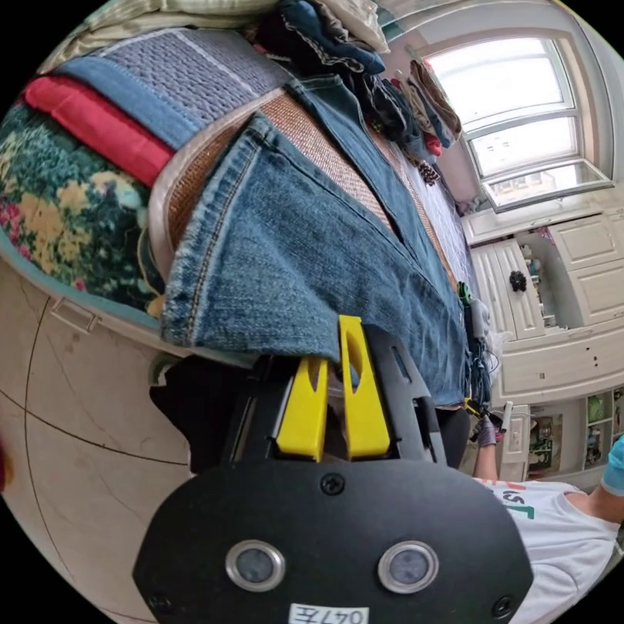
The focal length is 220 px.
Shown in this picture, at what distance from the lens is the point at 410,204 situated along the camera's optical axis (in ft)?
2.176

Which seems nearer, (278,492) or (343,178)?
(278,492)

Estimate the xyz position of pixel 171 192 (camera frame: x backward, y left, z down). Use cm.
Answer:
(-14.9, 12.3, -10.2)

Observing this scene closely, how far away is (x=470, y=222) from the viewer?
2.474 metres

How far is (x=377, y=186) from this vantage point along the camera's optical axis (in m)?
0.457

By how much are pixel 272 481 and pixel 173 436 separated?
0.885 m

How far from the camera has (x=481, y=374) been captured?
1222mm

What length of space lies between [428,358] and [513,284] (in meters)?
2.423

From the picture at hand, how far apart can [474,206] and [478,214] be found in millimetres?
212

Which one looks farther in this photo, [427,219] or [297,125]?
[427,219]

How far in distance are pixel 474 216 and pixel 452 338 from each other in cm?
296.3

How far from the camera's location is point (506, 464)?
46.43 inches

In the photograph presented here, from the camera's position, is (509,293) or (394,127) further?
(509,293)

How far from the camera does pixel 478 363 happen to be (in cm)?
122.2

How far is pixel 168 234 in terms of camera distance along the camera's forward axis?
6.11 inches

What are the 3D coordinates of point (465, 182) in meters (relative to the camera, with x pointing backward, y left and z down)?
(-2.335, -2.188, -1.923)

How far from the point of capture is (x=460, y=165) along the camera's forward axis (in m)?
2.139

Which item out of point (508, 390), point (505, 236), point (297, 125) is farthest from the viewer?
point (505, 236)

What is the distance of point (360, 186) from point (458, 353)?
0.761m

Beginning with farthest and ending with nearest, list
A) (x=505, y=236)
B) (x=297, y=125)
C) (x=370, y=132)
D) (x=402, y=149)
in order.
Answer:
(x=505, y=236) → (x=402, y=149) → (x=370, y=132) → (x=297, y=125)

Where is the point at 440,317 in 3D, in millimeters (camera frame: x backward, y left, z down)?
(-609, -403, 17)

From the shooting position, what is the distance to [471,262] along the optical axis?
2.325 metres

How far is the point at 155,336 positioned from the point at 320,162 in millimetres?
345
